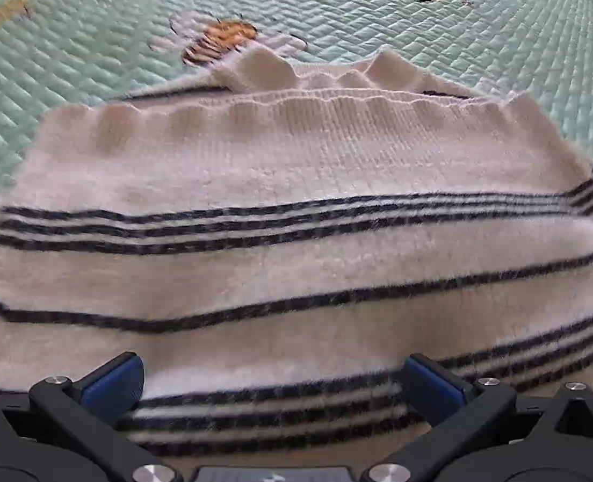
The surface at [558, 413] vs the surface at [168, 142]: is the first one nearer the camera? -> yep
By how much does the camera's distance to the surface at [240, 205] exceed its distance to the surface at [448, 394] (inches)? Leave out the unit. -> 3.3
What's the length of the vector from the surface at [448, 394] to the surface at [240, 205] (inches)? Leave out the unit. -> 4.9
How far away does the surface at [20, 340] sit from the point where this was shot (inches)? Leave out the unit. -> 5.3
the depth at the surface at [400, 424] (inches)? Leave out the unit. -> 5.3
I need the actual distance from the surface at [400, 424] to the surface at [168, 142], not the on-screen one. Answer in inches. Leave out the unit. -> 7.3
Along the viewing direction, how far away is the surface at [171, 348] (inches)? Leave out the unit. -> 5.6
